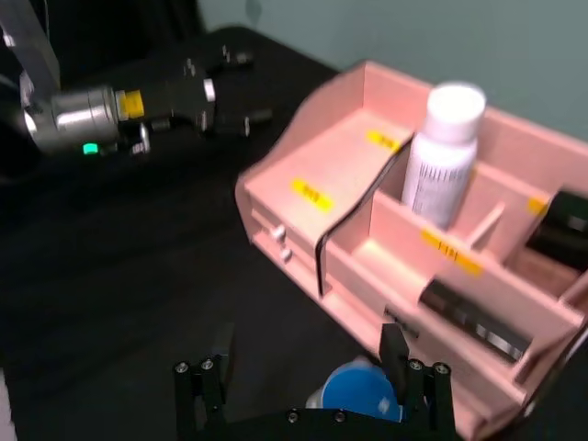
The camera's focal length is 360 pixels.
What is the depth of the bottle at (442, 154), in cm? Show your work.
Physical span: about 9.8 cm
Opposite edges: (423, 216), (464, 83)
Span in pixels = sqrt((464 - 423)^2 + (216 - 83)^2) = 139 px
Depth = focal length * physical span / span in pixels = 360 * 9.8 / 139 = 25.4 cm
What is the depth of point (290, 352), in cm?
32.5
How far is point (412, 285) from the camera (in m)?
0.304
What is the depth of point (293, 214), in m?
0.320
